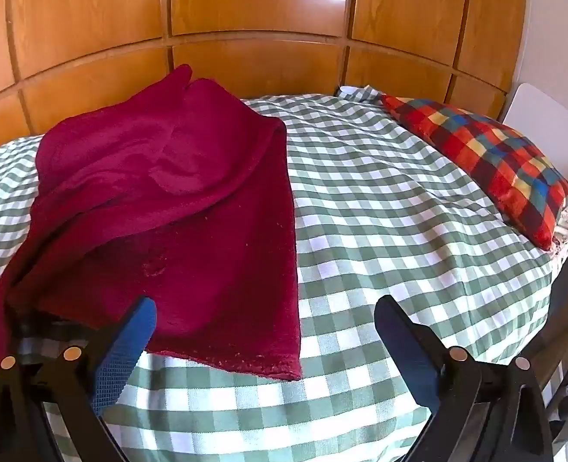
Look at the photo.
Query: From where this photo was taken, how far away is the spot at (55, 239) in centimetres? Format: JSON
Result: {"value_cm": 12.7}
Query: From where this photo was taken, how far away is the spot at (184, 322) in centimetres? Format: JSON
Result: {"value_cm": 14.9}
Query: From where this photo was taken, how far away is the spot at (288, 339) in centimetres? Format: JSON
Result: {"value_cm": 14.9}
Query: From where this photo was taken, how far away is the spot at (214, 381) in centimetres? Format: JSON
Result: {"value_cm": 14.5}
Query: From where this photo was taken, how far away is the spot at (457, 324) in centimetres? Format: JSON
Result: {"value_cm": 18.2}
Query: From where this photo was taken, how far away is the spot at (298, 1) in centimetres? Format: JSON
Result: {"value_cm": 40.6}
Query: The spot at (179, 422) is how far from the camera in centimetres? Format: JSON
Result: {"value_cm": 12.2}
